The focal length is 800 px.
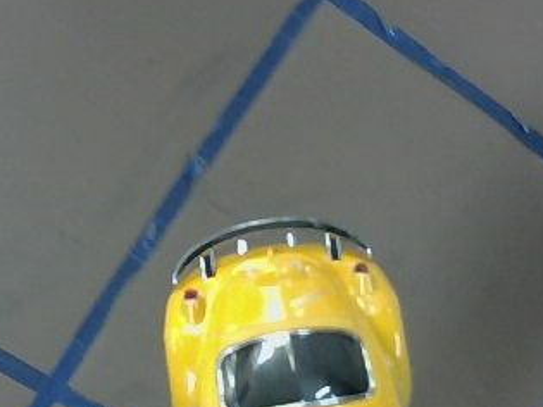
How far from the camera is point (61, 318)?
0.387 m

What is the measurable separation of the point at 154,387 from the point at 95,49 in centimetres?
16.8

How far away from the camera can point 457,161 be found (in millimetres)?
416

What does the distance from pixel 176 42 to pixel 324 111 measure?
3.14 inches

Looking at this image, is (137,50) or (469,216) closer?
(137,50)

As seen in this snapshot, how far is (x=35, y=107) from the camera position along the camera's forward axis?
37.7cm

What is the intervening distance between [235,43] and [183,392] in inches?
10.38

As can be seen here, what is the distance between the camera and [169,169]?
1.280 ft

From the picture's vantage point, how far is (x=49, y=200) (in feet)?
1.252

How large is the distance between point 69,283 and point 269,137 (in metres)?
0.121

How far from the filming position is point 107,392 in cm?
39.4

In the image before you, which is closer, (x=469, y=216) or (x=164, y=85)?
(x=164, y=85)

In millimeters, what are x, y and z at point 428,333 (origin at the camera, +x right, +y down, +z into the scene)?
(82, 69, 421)

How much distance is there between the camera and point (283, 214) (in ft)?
1.321

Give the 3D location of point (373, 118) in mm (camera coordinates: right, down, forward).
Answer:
(51, -43, 406)

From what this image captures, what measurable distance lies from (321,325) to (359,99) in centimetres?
27.3

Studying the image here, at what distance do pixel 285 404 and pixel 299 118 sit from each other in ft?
0.905

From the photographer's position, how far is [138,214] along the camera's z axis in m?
0.390

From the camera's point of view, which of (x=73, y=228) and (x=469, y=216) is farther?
(x=469, y=216)

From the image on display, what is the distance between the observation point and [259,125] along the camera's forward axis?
0.396 meters

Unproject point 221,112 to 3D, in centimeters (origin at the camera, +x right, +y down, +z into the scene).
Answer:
(-2.4, -4.4, 39.3)
